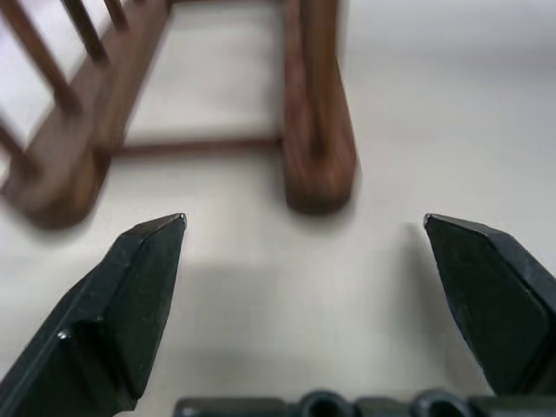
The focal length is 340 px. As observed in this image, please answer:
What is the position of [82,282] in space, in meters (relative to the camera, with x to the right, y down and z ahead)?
(-0.039, 0.014, 0.067)

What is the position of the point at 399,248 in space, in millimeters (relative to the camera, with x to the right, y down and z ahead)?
(38, 12, 106)

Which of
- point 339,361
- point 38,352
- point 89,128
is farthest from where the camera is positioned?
point 89,128

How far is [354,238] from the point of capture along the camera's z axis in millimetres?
109

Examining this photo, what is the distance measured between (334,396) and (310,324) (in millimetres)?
34

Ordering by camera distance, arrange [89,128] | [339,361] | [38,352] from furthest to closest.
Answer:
[89,128] → [339,361] → [38,352]

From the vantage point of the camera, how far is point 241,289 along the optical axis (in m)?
0.10

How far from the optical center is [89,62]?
0.16 meters

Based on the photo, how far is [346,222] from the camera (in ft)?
0.37

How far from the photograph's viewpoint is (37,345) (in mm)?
58

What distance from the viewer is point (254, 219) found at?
4.51 inches

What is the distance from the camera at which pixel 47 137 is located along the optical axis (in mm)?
126

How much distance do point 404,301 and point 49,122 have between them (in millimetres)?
144

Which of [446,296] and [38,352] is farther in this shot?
[446,296]

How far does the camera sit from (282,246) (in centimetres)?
10.9

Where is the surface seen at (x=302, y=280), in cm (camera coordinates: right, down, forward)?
(0.8, 2.1, 10.2)

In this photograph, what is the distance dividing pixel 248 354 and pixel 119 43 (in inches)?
6.30

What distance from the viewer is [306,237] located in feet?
0.36

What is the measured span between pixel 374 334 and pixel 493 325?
0.03 metres

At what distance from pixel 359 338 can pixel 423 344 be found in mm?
17

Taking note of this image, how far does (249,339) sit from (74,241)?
72 mm

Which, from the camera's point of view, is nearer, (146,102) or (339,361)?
(339,361)
